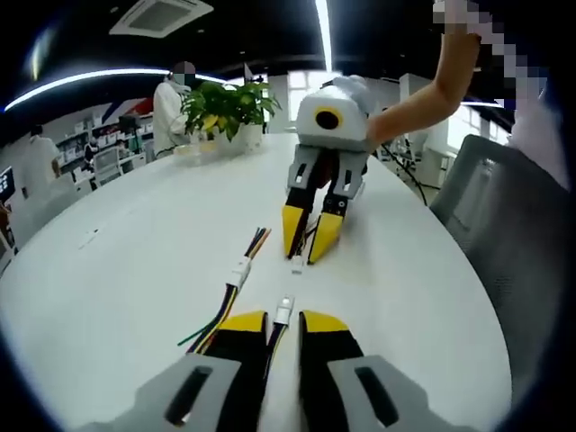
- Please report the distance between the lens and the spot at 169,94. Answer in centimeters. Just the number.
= 101.4
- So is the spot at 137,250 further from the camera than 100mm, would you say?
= yes
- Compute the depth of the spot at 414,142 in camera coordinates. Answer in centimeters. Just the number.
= 266.3
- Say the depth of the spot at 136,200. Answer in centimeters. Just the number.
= 33.9
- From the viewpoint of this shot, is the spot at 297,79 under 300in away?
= yes
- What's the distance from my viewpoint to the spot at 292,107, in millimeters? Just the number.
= 4781
